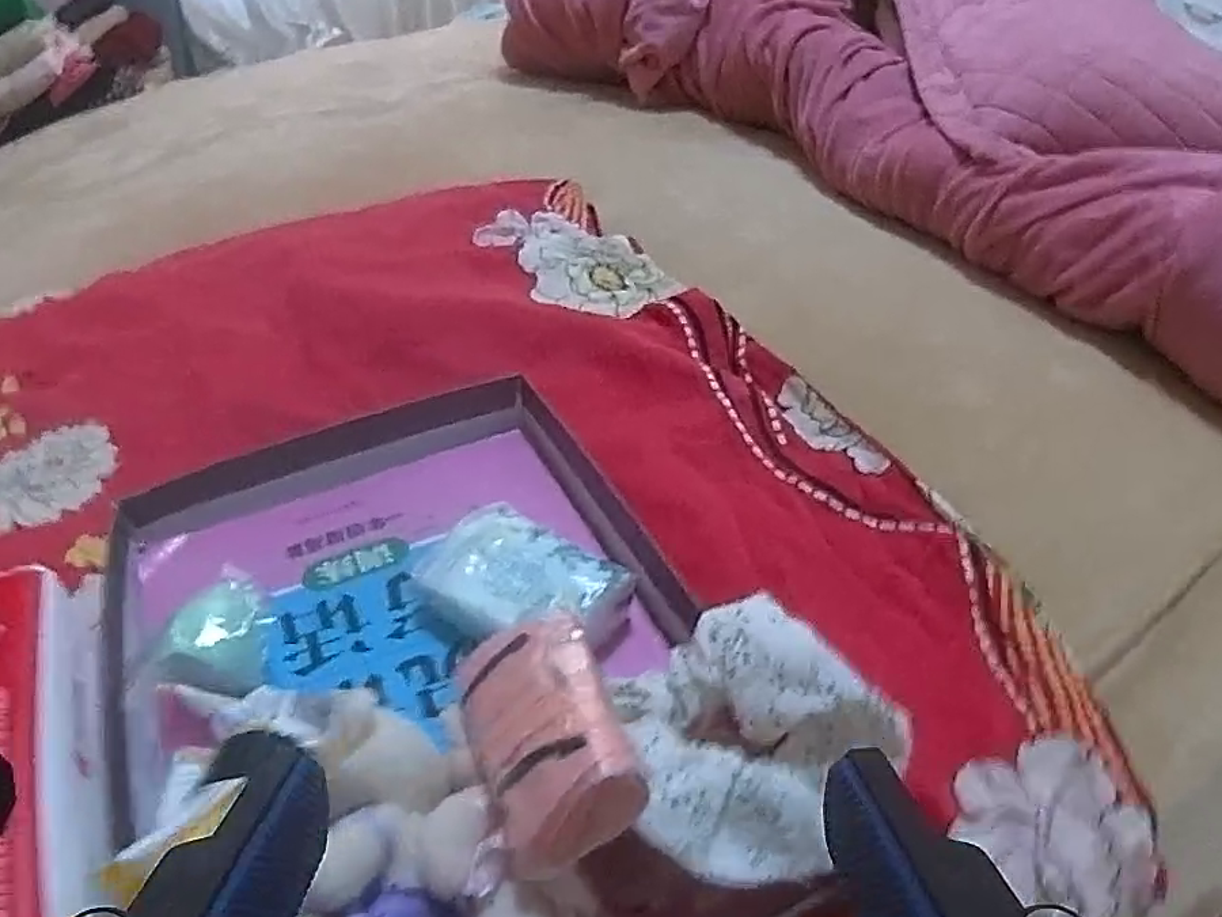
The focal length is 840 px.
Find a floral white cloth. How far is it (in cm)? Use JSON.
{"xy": [739, 813], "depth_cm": 21.8}
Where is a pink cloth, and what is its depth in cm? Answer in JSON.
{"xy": [1048, 127], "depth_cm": 54.8}
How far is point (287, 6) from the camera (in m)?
2.154
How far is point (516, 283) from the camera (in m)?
0.547
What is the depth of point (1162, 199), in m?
0.438
